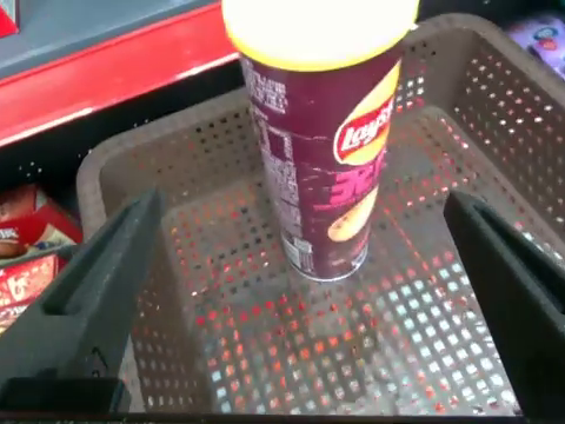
i need the depth for the point at <192, 259>
about 34.6 centimeters

Looking at this photo, is the point at <499, 286> farther from the camera than the point at <465, 167>?
no

Tell me if the point at <432, 170> is farther away than the point at <53, 34>.
yes

